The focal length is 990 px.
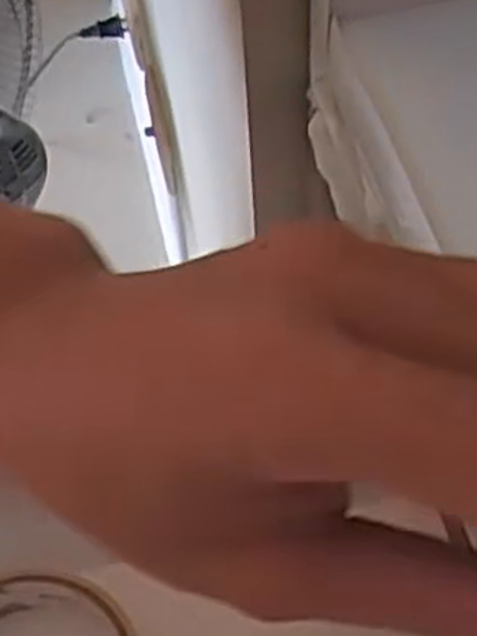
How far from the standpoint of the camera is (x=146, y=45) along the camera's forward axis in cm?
100.9

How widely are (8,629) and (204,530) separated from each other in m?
0.219

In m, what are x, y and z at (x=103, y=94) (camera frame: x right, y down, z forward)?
(-0.155, -0.256, 1.119)

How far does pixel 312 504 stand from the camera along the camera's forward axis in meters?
0.188

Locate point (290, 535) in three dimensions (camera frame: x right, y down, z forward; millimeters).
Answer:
(10, 41, 187)

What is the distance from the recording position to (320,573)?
0.617ft

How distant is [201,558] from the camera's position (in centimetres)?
18.7

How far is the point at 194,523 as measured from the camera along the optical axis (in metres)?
0.180

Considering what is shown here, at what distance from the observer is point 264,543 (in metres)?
0.184

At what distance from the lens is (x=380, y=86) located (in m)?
0.276

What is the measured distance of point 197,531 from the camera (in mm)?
182

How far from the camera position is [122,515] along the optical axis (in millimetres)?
184

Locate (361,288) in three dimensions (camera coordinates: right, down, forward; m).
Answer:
(0.021, -0.005, 0.166)
